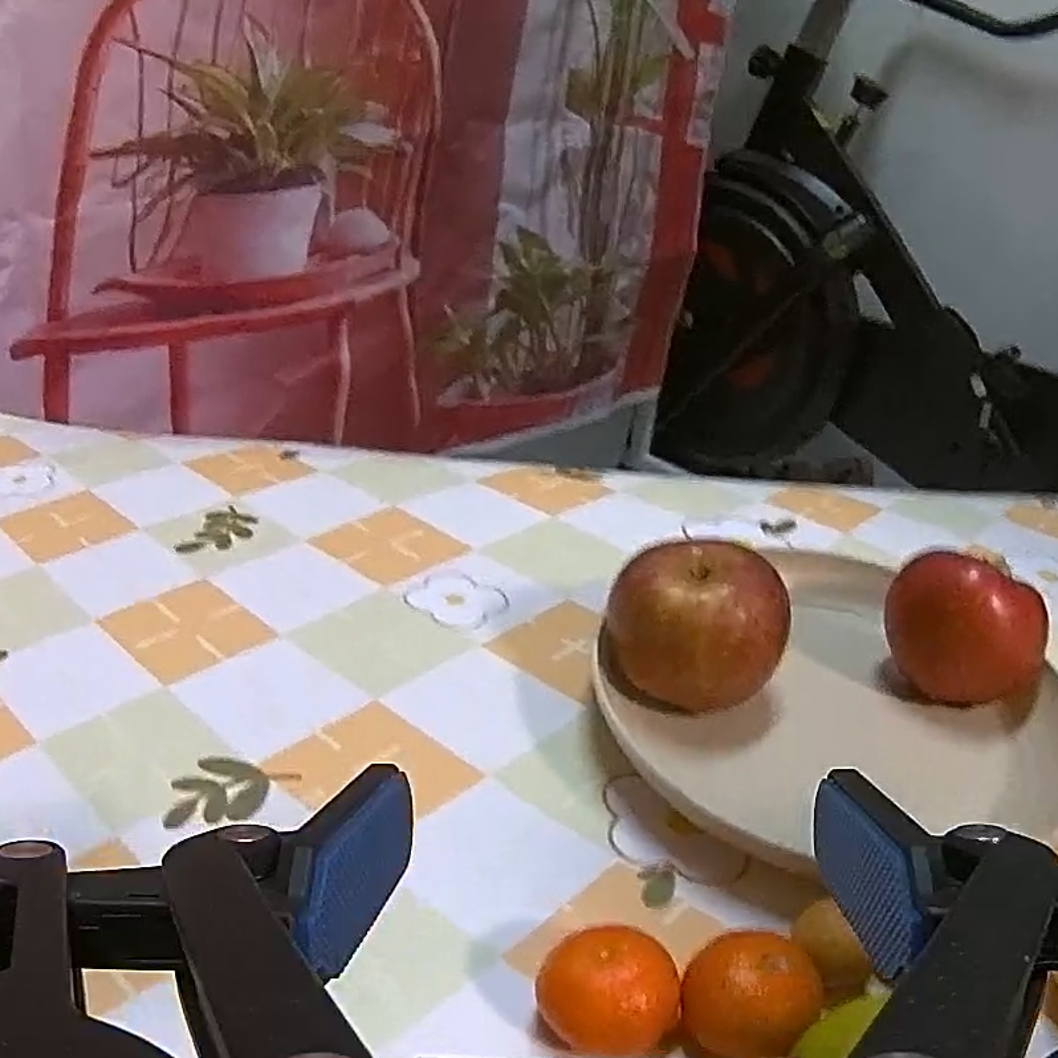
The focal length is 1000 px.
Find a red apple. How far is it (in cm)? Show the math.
Position in the image: (698, 617)
Edges: (605, 626), (789, 626)
Span in the image = 789 - 605 = 184 px
True span ≈ 6.5 cm
Depth = focal length * true span / span in the image = 1000 * 6.5 / 184 = 35.3 cm
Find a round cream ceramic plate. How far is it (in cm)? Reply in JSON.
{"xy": [743, 772], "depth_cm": 34.0}
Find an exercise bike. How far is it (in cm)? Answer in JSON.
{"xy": [778, 353], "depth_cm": 144.6}
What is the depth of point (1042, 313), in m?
1.428
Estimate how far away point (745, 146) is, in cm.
139.5
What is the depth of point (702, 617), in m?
0.336
